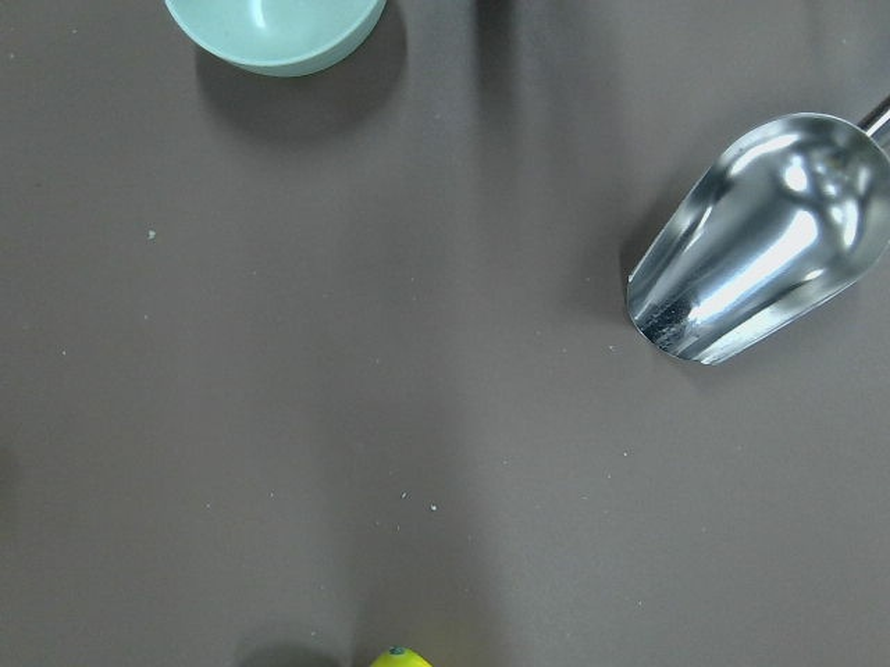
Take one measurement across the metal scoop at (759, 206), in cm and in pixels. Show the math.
Physical size ≈ 9.9 cm
Edge pixels: (726, 151), (818, 304)
Apparent size = √((818 − 726)² + (304 − 151)²) = 179 px
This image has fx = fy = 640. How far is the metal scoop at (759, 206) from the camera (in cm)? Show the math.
Distance = focal length × physical size / apparent size = 640 × 9.9 / 179 = 35.4 cm
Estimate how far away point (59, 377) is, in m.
0.415
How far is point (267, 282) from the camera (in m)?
0.406
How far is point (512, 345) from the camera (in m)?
0.391
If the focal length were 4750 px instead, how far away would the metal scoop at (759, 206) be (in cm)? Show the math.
Distance = focal length × physical size / apparent size = 4750 × 9.9 / 179 = 262.7 cm
